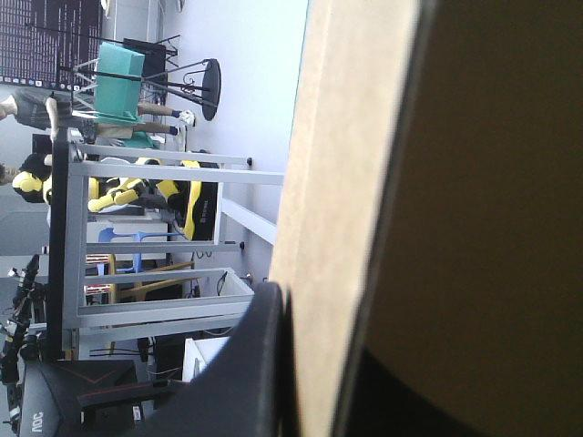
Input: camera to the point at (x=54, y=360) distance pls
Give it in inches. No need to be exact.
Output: 64
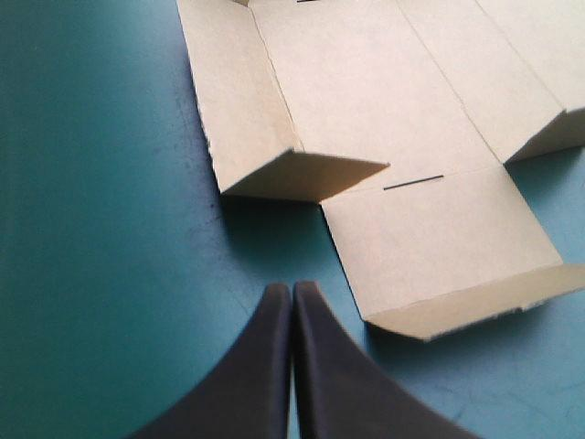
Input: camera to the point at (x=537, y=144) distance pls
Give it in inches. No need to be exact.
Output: 16
